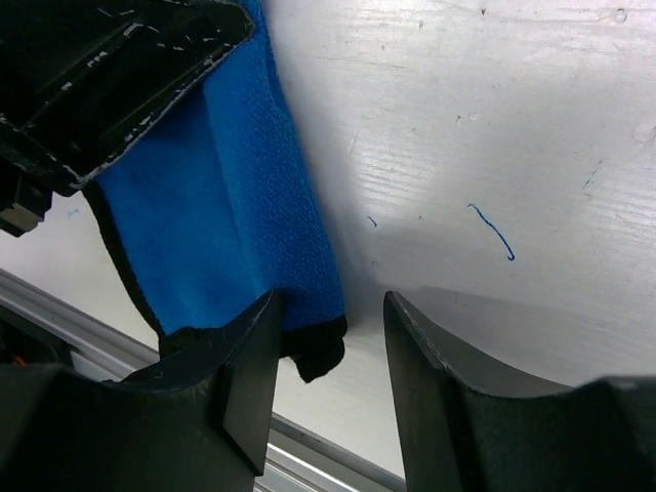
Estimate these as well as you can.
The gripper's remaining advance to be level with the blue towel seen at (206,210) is 4.4 cm.
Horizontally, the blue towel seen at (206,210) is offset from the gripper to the left.
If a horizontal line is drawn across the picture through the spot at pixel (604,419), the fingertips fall above it.
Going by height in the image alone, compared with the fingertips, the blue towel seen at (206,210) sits higher.
